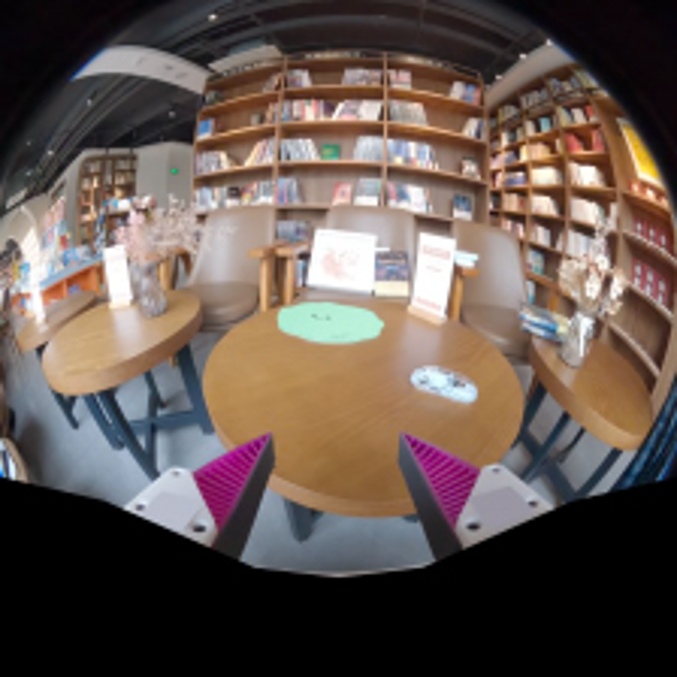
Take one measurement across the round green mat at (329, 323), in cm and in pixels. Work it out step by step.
Actual span ~ 24.4 cm
Opposite edges: (279, 323), (382, 323)
Span in pixels = 382 - 279 = 103 px
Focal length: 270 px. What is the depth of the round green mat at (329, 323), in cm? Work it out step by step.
Distance from the camera = focal length * actual span / span in pixels = 270 * 24.4 / 103 = 64.0 cm
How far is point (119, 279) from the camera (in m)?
0.65
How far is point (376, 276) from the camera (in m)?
1.16
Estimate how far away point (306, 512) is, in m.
0.55
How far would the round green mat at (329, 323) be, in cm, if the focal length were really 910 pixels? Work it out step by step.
Distance from the camera = focal length * actual span / span in pixels = 910 * 24.4 / 103 = 215.6 cm
